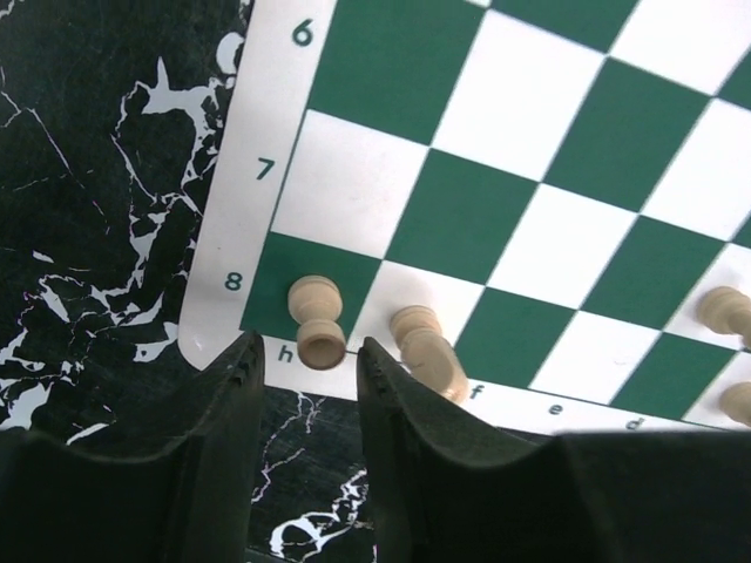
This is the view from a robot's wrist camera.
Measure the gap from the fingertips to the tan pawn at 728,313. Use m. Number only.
0.145
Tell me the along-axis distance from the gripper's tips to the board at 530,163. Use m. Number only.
0.041
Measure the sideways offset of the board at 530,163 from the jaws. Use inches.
right: 2.6
